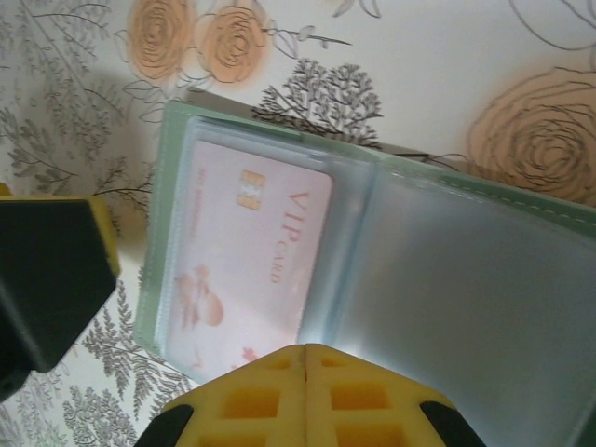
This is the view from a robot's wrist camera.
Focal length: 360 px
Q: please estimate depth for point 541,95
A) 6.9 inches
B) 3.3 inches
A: B)
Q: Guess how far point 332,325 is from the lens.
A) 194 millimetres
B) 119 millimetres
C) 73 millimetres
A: B)
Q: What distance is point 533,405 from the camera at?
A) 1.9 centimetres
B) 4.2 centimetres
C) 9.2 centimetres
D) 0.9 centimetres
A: C)
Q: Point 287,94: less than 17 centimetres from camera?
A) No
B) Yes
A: B)
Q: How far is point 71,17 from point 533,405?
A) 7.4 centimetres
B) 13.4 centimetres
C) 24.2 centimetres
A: C)
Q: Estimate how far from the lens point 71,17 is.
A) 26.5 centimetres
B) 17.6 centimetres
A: B)
